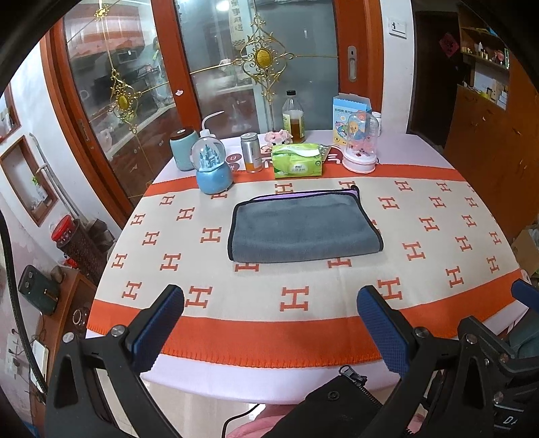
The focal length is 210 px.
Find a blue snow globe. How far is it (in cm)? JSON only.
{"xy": [214, 168], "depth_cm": 51.1}
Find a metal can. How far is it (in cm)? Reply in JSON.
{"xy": [251, 152], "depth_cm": 56.5}
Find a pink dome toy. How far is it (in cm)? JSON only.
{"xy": [360, 145], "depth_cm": 51.1}
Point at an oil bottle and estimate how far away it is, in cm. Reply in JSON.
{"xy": [293, 118], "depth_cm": 64.2}
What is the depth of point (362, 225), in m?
0.397
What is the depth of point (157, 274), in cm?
39.7
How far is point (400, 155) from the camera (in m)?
0.614
